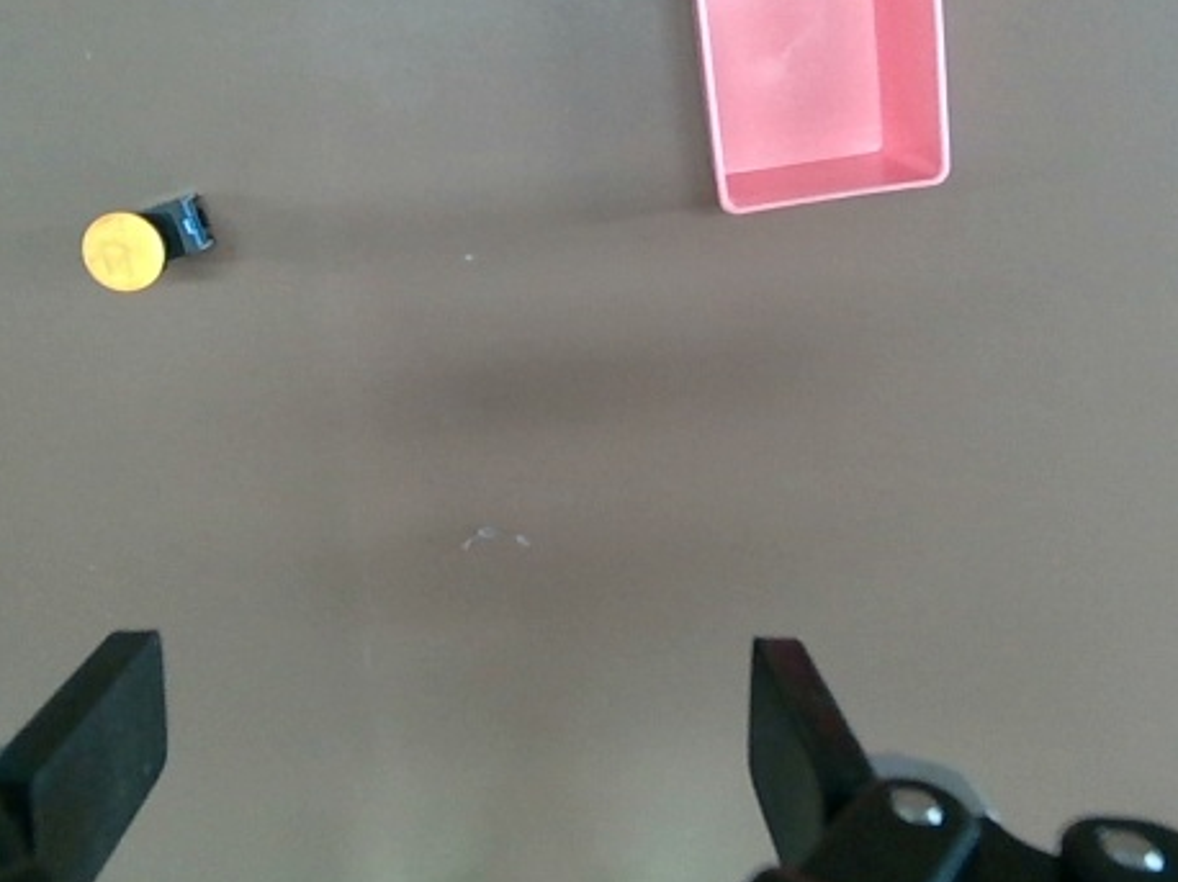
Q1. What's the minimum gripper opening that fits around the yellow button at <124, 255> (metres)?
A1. Roughly 0.039 m.

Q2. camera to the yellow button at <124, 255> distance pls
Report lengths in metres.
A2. Roughly 0.479 m.

